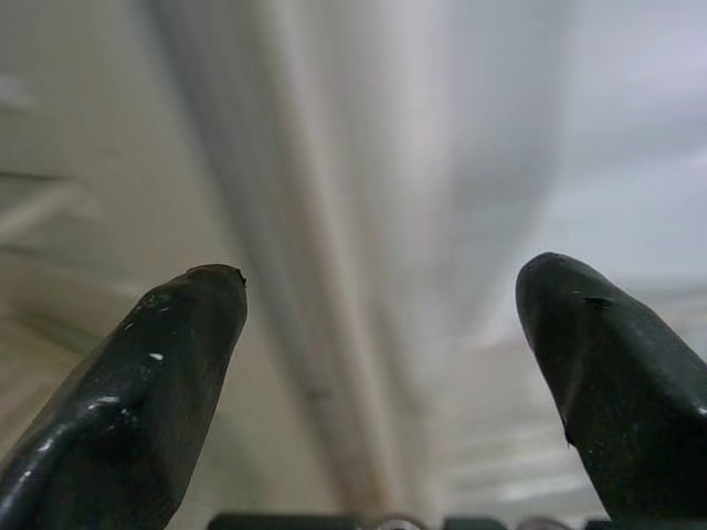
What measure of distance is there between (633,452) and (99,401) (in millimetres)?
73

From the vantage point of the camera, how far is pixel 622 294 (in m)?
0.074

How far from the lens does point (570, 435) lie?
0.260ft

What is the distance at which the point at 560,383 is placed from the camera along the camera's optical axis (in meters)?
0.082

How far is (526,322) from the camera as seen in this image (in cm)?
9.7

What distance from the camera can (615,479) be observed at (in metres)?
0.068

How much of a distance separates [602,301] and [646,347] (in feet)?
0.035

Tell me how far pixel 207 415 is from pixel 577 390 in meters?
0.064

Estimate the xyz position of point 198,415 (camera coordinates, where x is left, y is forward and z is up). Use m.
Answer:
(0.026, 0.075, -0.025)

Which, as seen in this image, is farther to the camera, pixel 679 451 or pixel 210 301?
pixel 210 301

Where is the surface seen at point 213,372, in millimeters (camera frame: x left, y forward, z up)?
(26, 81, -20)

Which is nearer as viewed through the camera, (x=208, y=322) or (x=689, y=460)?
(x=689, y=460)

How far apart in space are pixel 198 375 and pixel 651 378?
0.067m

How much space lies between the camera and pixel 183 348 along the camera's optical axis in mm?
69

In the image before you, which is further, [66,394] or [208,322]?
[208,322]

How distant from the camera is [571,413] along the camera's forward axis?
78 mm

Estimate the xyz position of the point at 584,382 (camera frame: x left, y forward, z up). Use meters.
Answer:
(-0.038, 0.074, -0.020)

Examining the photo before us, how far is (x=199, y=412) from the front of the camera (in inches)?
2.96

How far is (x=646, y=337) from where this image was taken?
6.4 centimetres
